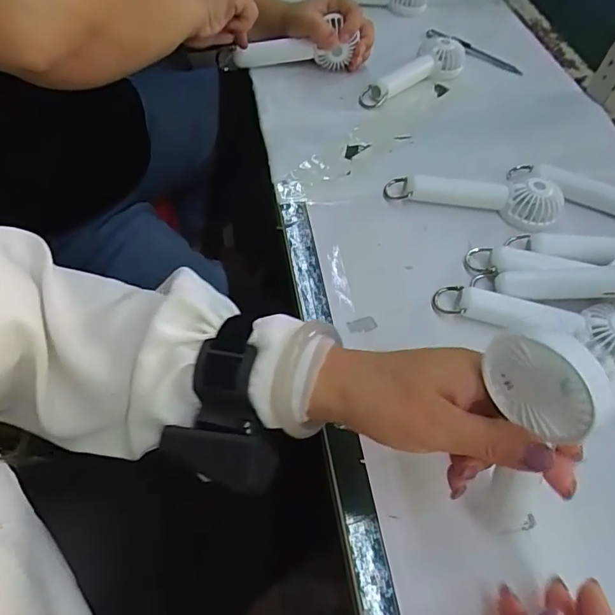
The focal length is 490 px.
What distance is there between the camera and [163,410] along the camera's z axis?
0.302m

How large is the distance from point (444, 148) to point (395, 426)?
1.175ft

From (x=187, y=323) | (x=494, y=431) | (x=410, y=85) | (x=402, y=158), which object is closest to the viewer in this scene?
(x=494, y=431)

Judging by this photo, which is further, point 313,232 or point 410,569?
point 313,232

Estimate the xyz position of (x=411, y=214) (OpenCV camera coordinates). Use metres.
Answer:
(0.098, -0.088, 0.467)

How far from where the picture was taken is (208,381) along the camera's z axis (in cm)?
28.5

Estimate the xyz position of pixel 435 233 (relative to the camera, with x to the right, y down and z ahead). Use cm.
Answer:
(11.9, -6.8, 45.9)

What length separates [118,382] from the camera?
0.303 meters

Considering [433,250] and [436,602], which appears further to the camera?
[433,250]

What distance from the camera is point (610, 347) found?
0.373 metres

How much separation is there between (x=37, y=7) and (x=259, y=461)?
29.8 centimetres

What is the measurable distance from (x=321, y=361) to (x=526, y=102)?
0.486m

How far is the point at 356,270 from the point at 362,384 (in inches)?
7.35

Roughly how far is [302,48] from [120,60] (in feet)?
0.932

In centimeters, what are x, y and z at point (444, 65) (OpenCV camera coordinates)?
(16.6, -29.4, 59.9)

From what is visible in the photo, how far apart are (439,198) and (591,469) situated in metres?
0.265

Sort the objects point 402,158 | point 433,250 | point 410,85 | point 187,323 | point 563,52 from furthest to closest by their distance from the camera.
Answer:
1. point 563,52
2. point 410,85
3. point 402,158
4. point 433,250
5. point 187,323

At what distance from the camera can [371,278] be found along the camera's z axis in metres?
0.432

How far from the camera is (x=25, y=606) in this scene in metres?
0.194

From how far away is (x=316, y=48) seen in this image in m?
0.571

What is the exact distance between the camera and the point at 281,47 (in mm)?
583

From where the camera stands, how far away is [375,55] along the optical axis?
0.621 m

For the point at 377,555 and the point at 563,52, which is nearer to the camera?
the point at 377,555
